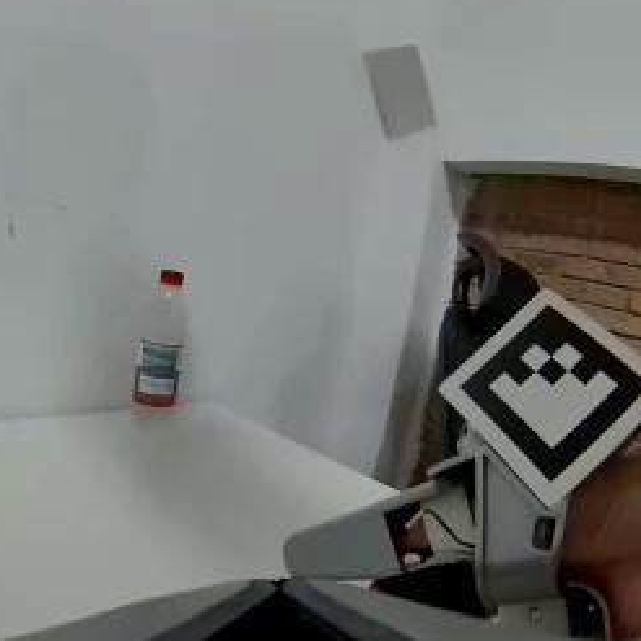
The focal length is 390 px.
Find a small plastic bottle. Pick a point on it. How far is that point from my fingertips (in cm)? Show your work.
Where the fingertips would meet: at (304, 555), depth ≈ 11.0 cm
Small plastic bottle: at (162, 330), depth ≈ 53.7 cm
Ahead = object depth − fingertip depth = 53.7 − 11.0 = 42.7 cm
Right of the fingertips ≈ -17.1 cm
Down from the fingertips ≈ -11.8 cm
Distance = √(ahead² + right² + down²) = √(42.7² + (-17.1)² + (-11.8)²) = 47.5 cm
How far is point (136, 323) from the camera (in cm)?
61.9
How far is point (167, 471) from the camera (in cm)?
46.6
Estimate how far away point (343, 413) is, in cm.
113.7
